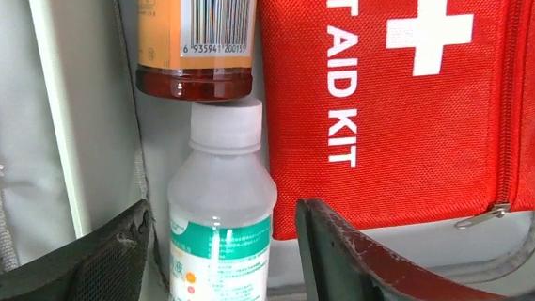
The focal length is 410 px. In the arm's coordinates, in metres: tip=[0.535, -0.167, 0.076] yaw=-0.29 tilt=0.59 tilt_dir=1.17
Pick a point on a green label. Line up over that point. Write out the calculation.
Green label: pixel (220, 229)
Spot straight below the gripper: (231, 199)
Gap right in the image ~ -0.005 m
Gap up in the image ~ -0.012 m
Image right, in the arm's axes = (cos(yaw), sin(yaw)) = (cos(-0.29), sin(-0.29)) = (0.958, -0.286)
Image up, in the arm's axes = (-sin(yaw), cos(yaw)) = (0.286, 0.958)
Move = gap right * image right + gap up * image up = -0.005 * (0.958, -0.286) + (-0.012) * (0.286, 0.958) = (-0.008, -0.010) m
Goal = tip + move = (0.535, -0.167) + (-0.008, -0.010) = (0.527, -0.177) m
Length of the move = sqrt((-0.008)**2 + (-0.010)**2) = 0.013 m
Lined up before the move (within 0.02 m)? 0.013 < 0.02, so yes
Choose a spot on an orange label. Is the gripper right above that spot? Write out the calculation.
Orange label: pixel (196, 4)
Spot straight below the gripper: (231, 199)
Gap right in the image ~ -0.012 m
Gap up in the image ~ 0.071 m
Image right, in the arm's axes = (cos(yaw), sin(yaw)) = (cos(-0.29), sin(-0.29)) = (0.958, -0.286)
Image up, in the arm's axes = (-sin(yaw), cos(yaw)) = (0.286, 0.958)
Move = gap right * image right + gap up * image up = -0.012 * (0.958, -0.286) + 0.071 * (0.286, 0.958) = (0.009, 0.071) m
Goal = tip + move = (0.535, -0.167) + (0.009, 0.071) = (0.544, -0.096) m
Length of the move = sqrt(0.009**2 + 0.071**2) = 0.072 m
Lined up (within 0.02 m)? 0.072 >= 0.02, so no
